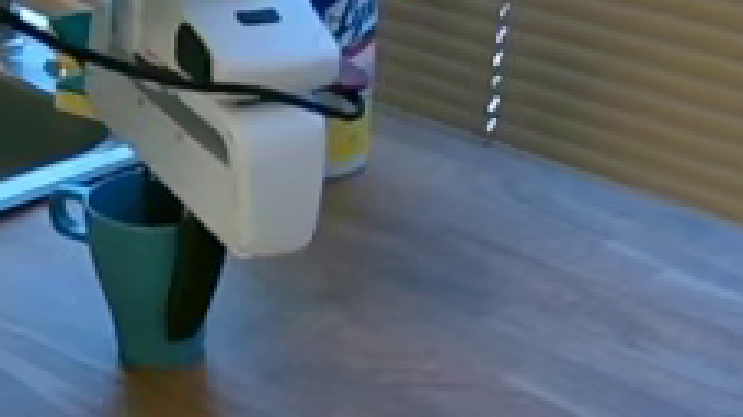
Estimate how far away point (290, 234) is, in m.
0.605
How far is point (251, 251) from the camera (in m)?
0.603
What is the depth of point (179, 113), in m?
0.644
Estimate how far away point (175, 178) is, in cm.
65.7
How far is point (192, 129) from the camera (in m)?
0.635
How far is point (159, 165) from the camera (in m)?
0.671
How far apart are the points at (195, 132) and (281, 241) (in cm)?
7.4
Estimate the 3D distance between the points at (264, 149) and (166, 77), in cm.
7.7
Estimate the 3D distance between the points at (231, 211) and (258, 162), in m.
0.036
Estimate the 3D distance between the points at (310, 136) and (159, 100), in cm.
10.7
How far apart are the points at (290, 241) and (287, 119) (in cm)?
5.8
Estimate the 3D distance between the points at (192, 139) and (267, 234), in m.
0.069
